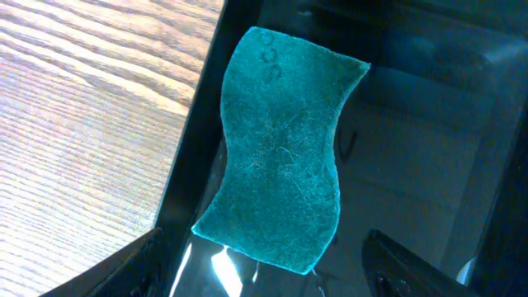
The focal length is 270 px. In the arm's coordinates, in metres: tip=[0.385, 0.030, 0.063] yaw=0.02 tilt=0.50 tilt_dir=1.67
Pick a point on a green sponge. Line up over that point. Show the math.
Green sponge: pixel (270, 217)
Where the gripper would land: (267, 219)
Offset right in the picture: about 0.002 m
Offset up in the picture: about 0.001 m
Picture right, in the arm's axes = (cos(yaw), sin(yaw)) = (cos(0.02), sin(0.02)) = (1.000, 0.020)
Picture up, in the arm's axes = (-sin(yaw), cos(yaw)) = (-0.020, 1.000)
Move = offset right * picture right + offset up * picture up = 0.002 * (1.000, 0.020) + 0.001 * (-0.020, 1.000) = (0.002, 0.001) m
Target = tip + move = (0.385, 0.030) + (0.002, 0.001) = (0.387, 0.031) m
Length of the move = sqrt(0.002^2 + 0.001^2) = 0.002 m
Lined up already (within 0.02 m)? 0.002 < 0.02, so yes
